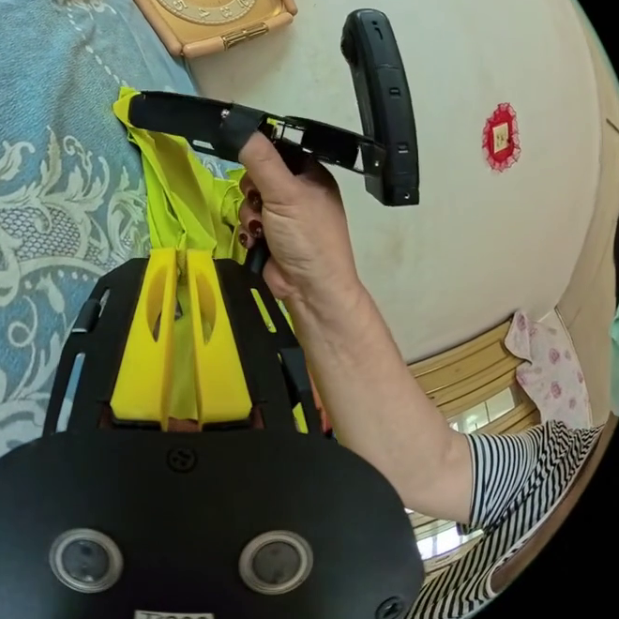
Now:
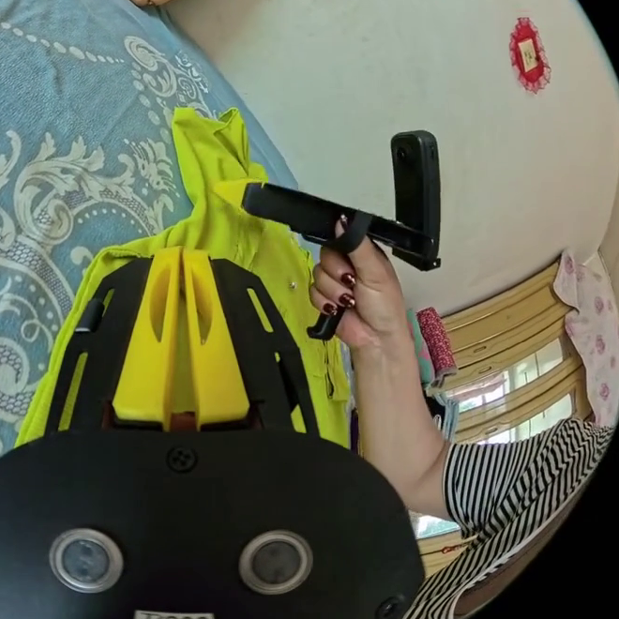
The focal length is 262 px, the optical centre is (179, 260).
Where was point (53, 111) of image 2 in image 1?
[126, 147]
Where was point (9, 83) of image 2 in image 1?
[96, 111]
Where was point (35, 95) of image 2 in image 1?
[113, 128]
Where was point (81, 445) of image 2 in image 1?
on the gripper
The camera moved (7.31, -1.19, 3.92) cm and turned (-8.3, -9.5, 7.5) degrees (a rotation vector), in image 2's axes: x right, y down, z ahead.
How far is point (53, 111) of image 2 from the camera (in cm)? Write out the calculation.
In image 1: (126, 147)
Lens distortion: too large to triangulate
Estimated depth ≈ 17.6 cm
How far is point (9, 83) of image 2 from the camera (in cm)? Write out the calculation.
In image 1: (96, 111)
Lens distortion: too large to triangulate
Estimated depth ≈ 14.8 cm
